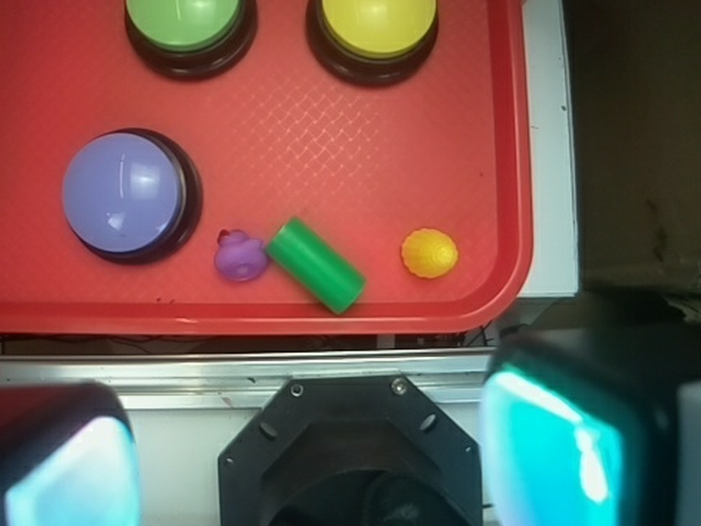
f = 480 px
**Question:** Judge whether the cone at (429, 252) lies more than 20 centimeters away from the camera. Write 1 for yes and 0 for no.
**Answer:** 1

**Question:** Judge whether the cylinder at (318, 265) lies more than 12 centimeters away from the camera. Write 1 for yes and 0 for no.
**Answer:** 1

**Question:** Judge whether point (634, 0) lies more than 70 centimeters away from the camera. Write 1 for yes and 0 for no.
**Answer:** 0

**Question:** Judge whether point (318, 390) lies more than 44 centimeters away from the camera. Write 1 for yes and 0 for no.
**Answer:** 0

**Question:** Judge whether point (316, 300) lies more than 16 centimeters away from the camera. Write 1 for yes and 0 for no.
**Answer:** 1

